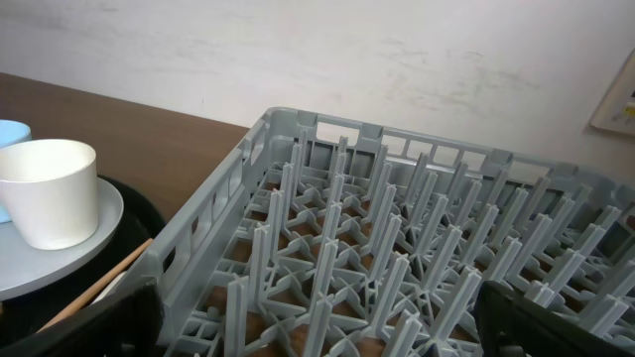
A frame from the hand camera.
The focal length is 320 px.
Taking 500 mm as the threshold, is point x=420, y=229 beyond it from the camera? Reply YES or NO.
NO

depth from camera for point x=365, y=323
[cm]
26.8 cm

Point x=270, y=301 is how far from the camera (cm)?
27.1 cm

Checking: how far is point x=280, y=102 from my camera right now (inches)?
24.0 in

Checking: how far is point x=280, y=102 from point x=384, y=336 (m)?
0.456 m

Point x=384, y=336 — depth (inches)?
10.4 in

